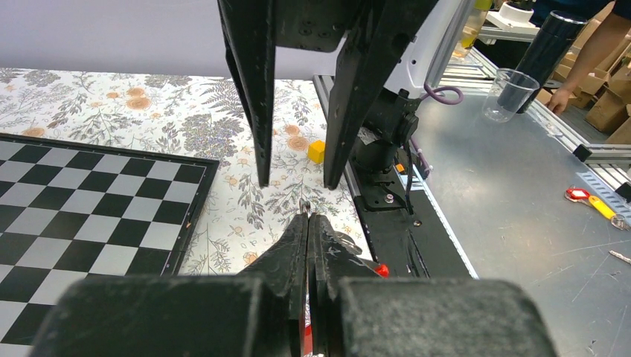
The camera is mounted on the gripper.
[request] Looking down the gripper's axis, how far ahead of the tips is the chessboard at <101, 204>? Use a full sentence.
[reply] Measured along the approach axis, the fingertips are short of the chessboard at <101, 204> by 145 millimeters.
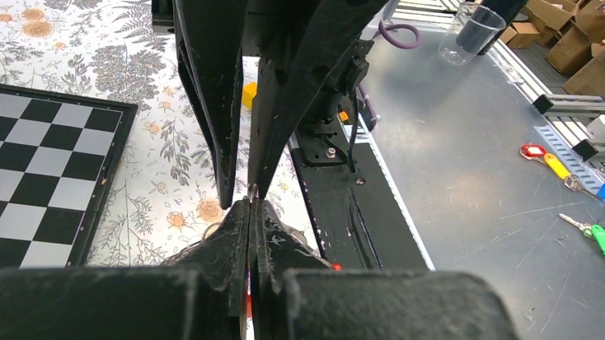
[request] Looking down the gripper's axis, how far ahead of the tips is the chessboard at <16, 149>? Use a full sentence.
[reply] Measured along the approach axis, the fingertips are short of the chessboard at <16, 149> by 171 millimeters.
